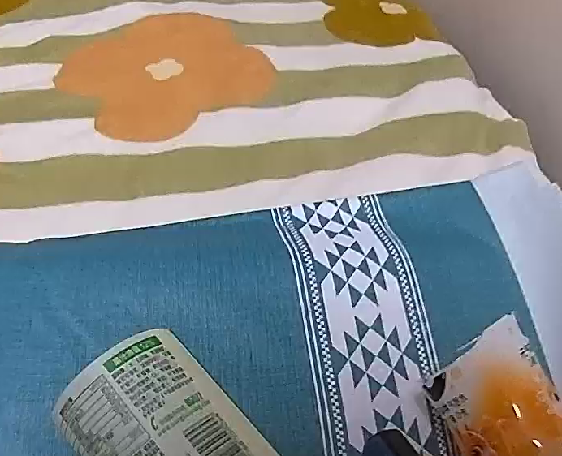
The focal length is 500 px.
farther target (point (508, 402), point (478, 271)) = point (478, 271)
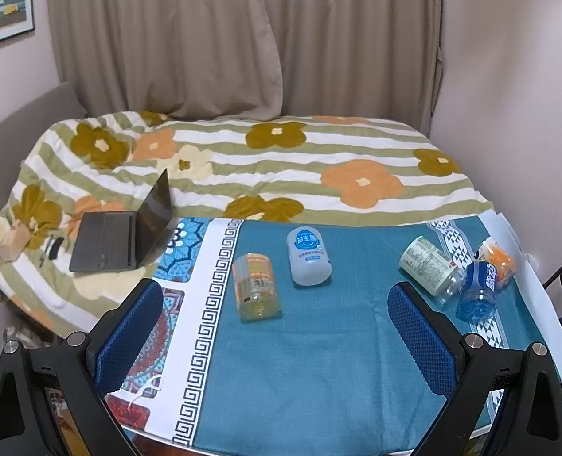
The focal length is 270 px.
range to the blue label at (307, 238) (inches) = 17.1
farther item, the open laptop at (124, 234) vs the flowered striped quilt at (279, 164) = flowered striped quilt
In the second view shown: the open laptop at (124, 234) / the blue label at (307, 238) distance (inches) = 26.0
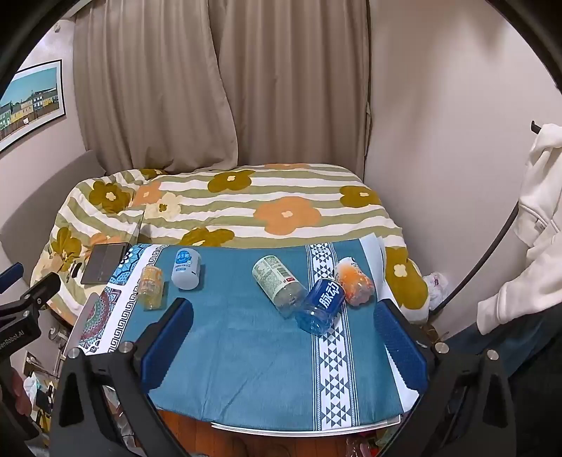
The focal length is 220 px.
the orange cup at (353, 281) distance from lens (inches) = 14.3
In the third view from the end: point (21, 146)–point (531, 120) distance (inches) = 31.9
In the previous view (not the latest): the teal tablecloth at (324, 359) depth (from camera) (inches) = 13.6
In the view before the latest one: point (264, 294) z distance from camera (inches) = 14.4
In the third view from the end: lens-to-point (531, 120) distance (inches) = 31.7
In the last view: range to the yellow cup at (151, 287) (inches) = 14.7
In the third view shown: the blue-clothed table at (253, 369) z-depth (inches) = 11.9
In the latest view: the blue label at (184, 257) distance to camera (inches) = 16.5
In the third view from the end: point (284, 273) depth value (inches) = 10.1
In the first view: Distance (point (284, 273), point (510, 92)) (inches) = 31.1
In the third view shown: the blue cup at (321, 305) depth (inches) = 12.8
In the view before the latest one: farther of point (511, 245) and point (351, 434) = point (511, 245)
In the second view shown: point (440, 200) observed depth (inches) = 33.0
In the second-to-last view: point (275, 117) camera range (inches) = 49.8
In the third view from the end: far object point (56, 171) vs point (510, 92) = point (510, 92)
